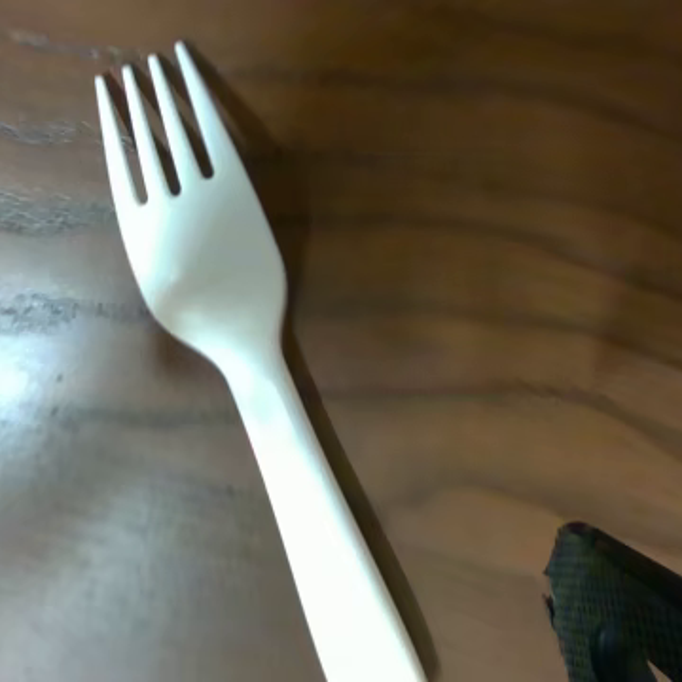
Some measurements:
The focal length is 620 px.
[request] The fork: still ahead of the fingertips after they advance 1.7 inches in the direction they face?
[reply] nope
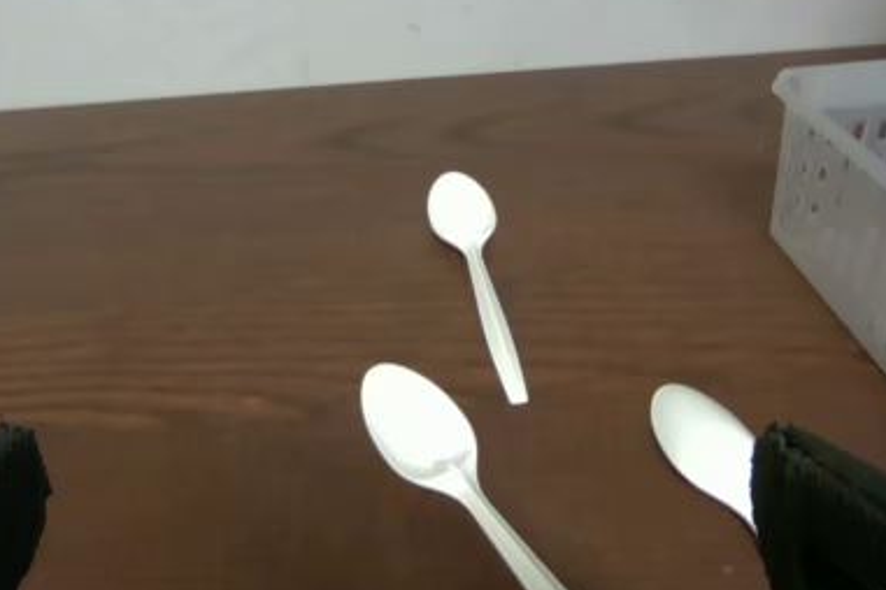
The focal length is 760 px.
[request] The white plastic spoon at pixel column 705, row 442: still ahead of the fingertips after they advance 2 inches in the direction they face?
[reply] yep
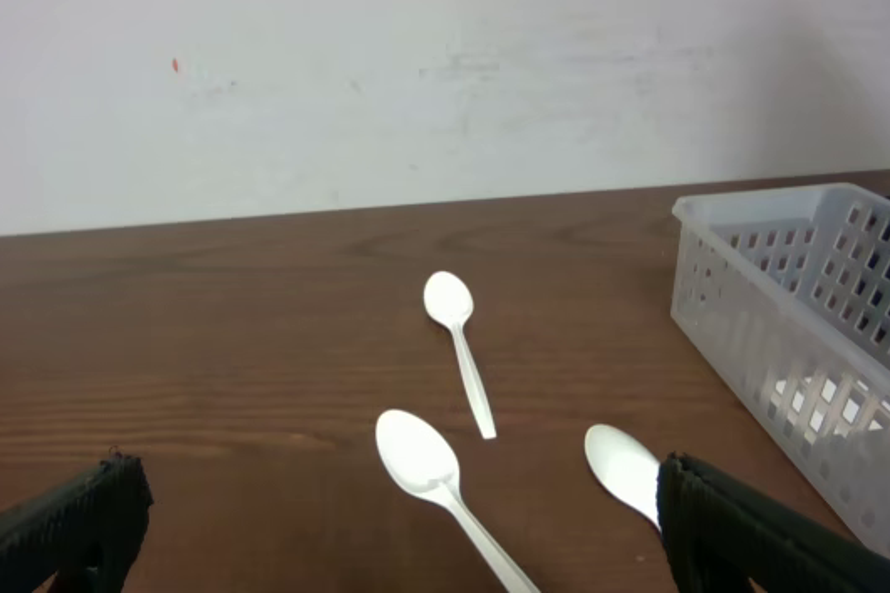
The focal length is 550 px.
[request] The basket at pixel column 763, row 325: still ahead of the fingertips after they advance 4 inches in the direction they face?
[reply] yep
